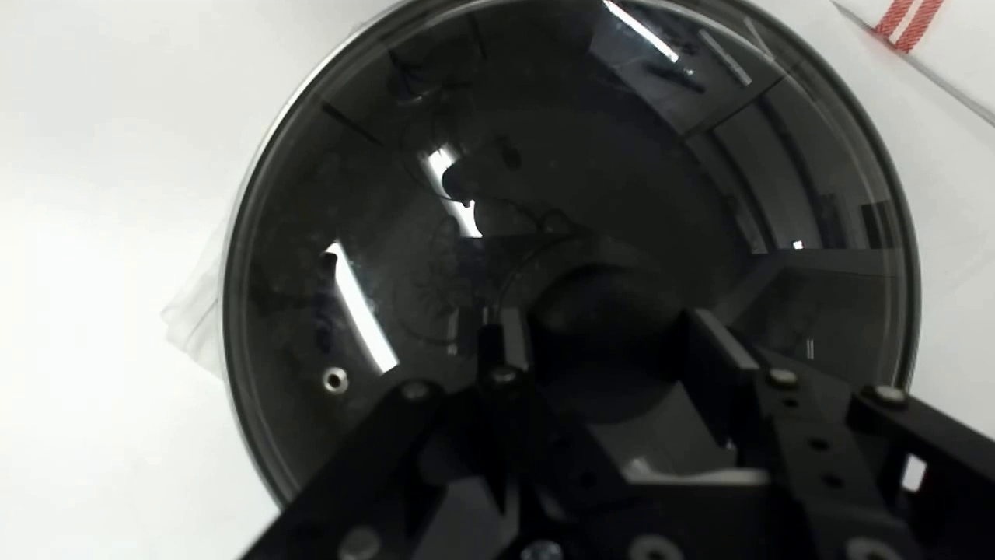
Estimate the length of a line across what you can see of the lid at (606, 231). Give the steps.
Actual size ≈ 23.6 cm
Edge pixels: (226, 260), (905, 209)
Size in the image = √((905 − 226)² + (260 − 209)²) = 681 px
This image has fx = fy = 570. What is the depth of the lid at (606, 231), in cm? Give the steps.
Depth = focal length × actual size ÷ size in the image = 570 × 23.6 ÷ 681 = 19.8 cm
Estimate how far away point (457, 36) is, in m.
0.200
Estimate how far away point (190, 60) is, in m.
0.322
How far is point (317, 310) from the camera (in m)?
0.203
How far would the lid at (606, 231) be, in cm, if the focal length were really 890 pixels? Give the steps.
Depth = focal length × actual size ÷ size in the image = 890 × 23.6 ÷ 681 = 30.8 cm
